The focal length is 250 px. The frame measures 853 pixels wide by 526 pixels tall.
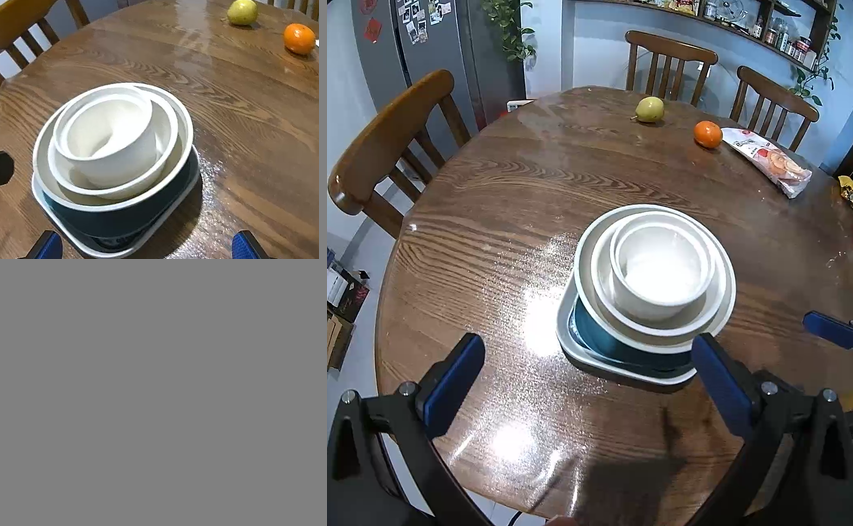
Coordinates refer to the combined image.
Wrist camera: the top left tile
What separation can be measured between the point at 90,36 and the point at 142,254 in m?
0.452

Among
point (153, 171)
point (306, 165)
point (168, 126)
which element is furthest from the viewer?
point (306, 165)

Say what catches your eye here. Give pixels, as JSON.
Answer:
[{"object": "small bowl", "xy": [110, 140]}]

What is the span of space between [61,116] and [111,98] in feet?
0.158

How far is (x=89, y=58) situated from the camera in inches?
17.05

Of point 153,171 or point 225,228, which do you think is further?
point 225,228

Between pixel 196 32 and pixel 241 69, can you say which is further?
pixel 196 32

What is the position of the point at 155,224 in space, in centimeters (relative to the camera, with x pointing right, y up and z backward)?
(-0.3, -7.8, -19.4)

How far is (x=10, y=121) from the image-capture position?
350 millimetres

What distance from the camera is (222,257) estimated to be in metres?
0.193

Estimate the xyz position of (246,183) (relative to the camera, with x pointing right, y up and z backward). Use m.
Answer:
(0.089, -0.053, -0.239)

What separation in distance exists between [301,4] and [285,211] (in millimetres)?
1143

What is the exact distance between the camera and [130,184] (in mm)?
168

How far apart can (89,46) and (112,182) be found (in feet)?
1.218

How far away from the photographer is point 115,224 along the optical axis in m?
0.169

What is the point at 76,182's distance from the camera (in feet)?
0.616

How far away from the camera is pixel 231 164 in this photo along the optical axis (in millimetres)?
256

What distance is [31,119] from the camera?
344 mm
